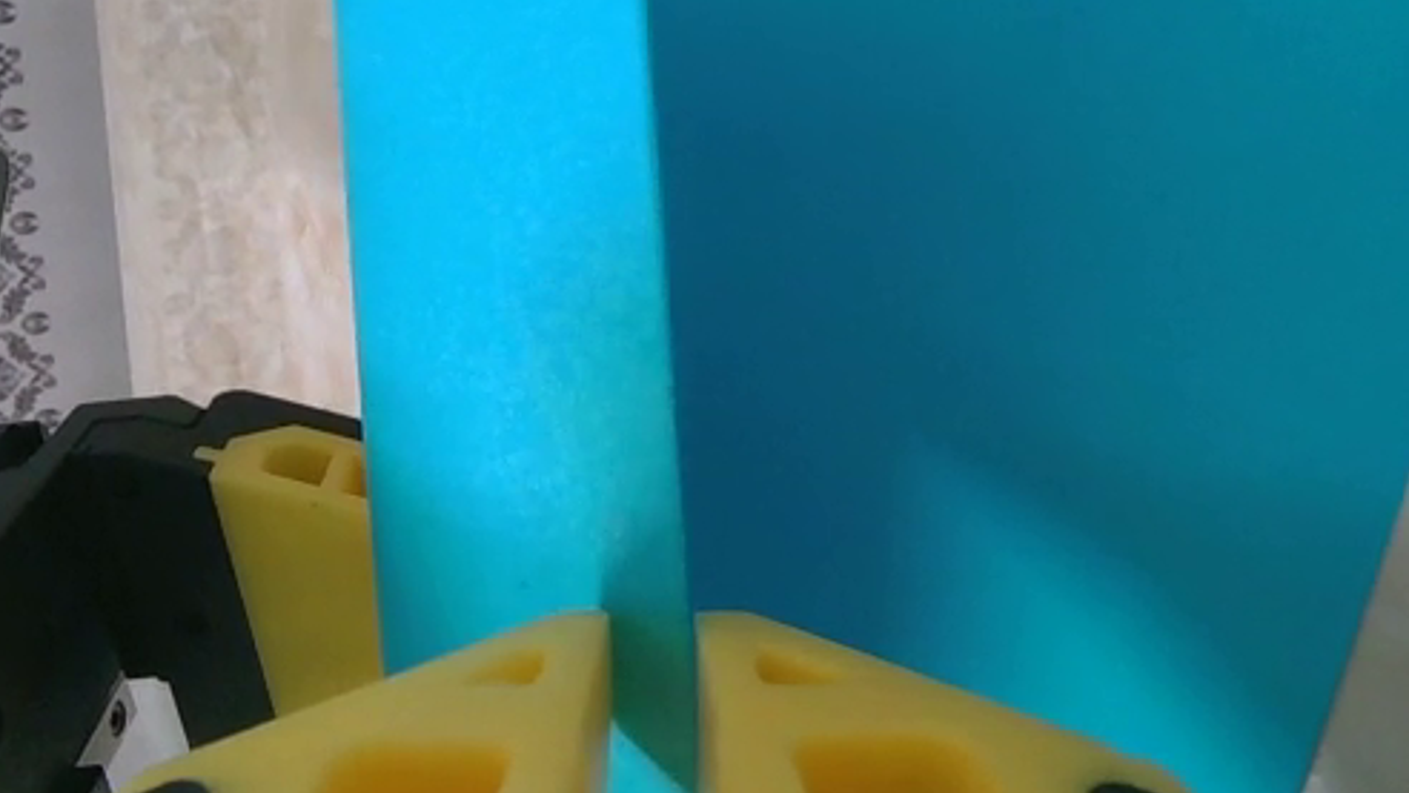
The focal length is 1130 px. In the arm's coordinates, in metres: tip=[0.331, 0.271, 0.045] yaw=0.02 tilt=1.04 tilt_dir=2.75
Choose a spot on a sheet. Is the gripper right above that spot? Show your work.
Sheet: pixel (508, 230)
Where the gripper would land: (953, 571)
Error right in the picture: about -0.010 m
Error up in the picture: about 0.035 m
Picture right, in the arm's axes = (cos(yaw), sin(yaw)) = (cos(0.02), sin(0.02)) = (1.000, 0.020)
Picture up, in the arm's axes = (-sin(yaw), cos(yaw)) = (-0.020, 1.000)
Move = error right * picture right + error up * picture up = -0.010 * (1.000, 0.020) + 0.035 * (-0.020, 1.000) = (-0.011, 0.035) m
Target = tip + move = (0.331, 0.271) + (-0.011, 0.035) = (0.320, 0.306) m
Distance to move = sqrt((-0.011)^2 + 0.035^2) = 0.037 m
Lined up (within 0.02 m)? 0.037 >= 0.02, so no
